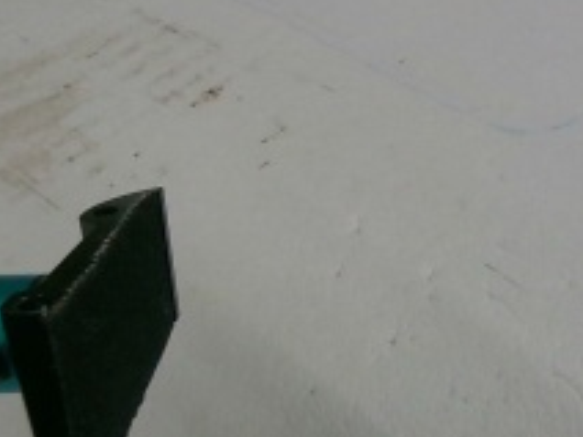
The distance between the lens and the point at column 548, row 270 is 7.3 inches.
From the viewpoint, the point at column 457, row 245 is farther than the point at column 15, row 350 by approximately 4.7 inches.
Between the point at column 75, row 295 and the point at column 548, row 270, the distance is 6.1 inches.
The depth of the point at column 251, row 432 is 5.9 inches.
The point at column 75, row 295 has a depth from the camera of 3.1 inches.
The 3D distance between the point at column 405, row 125 and the point at column 15, row 350 comes to 7.3 inches.
Relative to the point at column 405, row 125, the point at column 479, row 9 is further back by 2.4 inches.
